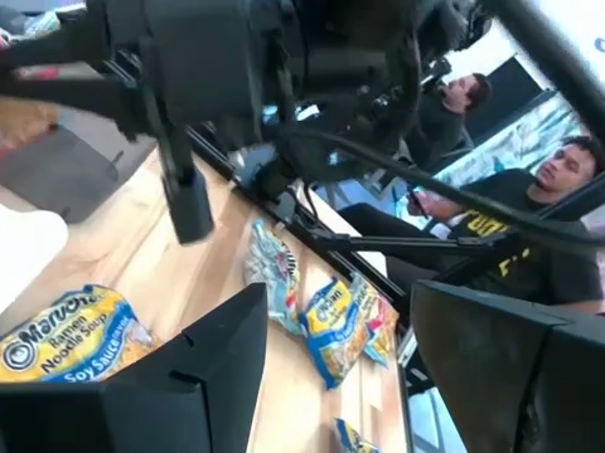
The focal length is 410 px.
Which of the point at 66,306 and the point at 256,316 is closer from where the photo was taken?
the point at 256,316

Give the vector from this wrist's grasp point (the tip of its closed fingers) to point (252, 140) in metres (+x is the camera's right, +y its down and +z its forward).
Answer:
(-0.030, -0.056, 0.060)

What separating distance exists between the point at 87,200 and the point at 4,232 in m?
0.132

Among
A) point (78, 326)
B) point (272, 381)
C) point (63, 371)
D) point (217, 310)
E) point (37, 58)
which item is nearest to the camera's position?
point (217, 310)

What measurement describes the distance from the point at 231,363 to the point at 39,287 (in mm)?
350

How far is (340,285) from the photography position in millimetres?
655

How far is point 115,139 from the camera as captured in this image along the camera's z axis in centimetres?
49.8

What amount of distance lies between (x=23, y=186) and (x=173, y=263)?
0.170 m

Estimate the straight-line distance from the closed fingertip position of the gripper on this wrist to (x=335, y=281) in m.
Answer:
0.550

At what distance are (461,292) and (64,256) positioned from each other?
394 millimetres

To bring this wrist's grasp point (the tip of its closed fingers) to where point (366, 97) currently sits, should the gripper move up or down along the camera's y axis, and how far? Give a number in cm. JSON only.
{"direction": "up", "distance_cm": 9.5}

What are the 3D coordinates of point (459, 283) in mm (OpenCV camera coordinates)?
(304, 111, 790)

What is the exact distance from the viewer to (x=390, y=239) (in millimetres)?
753

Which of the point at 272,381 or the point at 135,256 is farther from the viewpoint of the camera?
the point at 272,381

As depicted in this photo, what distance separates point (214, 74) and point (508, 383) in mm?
141

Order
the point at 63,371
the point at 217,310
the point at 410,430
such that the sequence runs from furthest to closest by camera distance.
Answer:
the point at 410,430 > the point at 63,371 > the point at 217,310

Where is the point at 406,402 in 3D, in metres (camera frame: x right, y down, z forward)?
(0.177, 0.300, 0.691)

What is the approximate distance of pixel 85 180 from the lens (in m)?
0.443

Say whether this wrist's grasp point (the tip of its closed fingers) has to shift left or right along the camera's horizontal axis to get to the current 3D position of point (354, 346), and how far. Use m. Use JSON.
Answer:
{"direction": "right", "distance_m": 0.068}

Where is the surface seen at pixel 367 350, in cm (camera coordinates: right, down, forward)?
(10.7, 20.5, 67.1)

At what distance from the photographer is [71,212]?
0.413m

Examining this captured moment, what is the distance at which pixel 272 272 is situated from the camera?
521 mm

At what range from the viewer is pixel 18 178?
0.394m

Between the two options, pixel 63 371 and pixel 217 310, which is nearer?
pixel 217 310

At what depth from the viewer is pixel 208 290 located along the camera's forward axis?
0.500m

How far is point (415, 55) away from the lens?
0.675 ft

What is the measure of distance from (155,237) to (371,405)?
40.1cm
